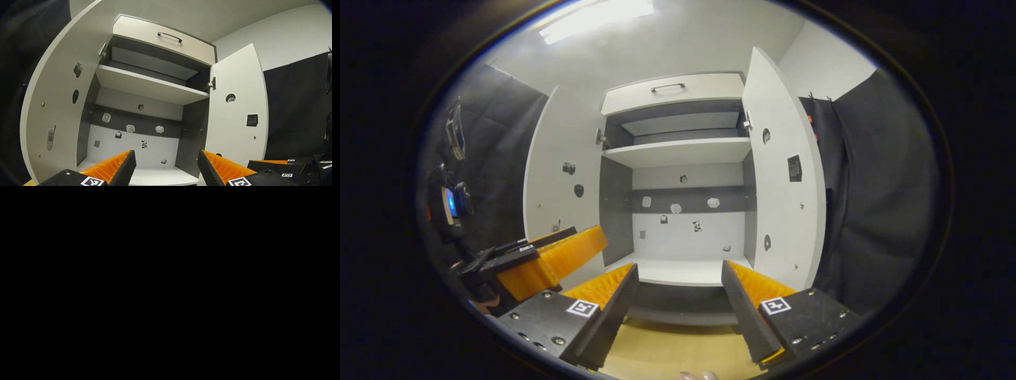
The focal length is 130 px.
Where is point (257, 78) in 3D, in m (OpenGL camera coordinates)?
(0.262, 0.049, -0.299)

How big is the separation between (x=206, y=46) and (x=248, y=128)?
47.5 cm

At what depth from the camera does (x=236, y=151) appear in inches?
11.83

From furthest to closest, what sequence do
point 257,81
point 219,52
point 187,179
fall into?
point 219,52, point 187,179, point 257,81

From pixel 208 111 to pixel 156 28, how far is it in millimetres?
463

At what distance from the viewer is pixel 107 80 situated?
0.50 metres

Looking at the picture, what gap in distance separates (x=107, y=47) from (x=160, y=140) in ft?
1.99

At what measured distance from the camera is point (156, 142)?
2.240ft

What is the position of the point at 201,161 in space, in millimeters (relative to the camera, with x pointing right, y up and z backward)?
(40, -89, -123)

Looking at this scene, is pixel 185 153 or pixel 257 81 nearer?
pixel 257 81

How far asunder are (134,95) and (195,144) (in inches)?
17.04

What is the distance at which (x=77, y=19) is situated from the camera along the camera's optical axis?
136 mm

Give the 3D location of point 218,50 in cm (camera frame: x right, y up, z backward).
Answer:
(89.3, 84.0, -197.4)

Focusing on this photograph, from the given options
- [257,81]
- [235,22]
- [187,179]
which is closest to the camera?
[257,81]

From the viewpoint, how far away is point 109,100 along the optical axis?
64.4 centimetres

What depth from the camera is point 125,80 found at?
469 mm

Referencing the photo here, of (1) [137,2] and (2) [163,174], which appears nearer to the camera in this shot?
(2) [163,174]

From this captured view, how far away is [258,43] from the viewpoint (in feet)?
4.07

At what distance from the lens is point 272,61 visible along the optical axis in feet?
3.37

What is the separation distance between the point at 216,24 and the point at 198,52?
63.30 inches

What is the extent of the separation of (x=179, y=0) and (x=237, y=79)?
1.62m

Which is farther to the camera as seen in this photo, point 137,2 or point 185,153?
point 137,2

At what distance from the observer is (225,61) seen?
0.46 meters
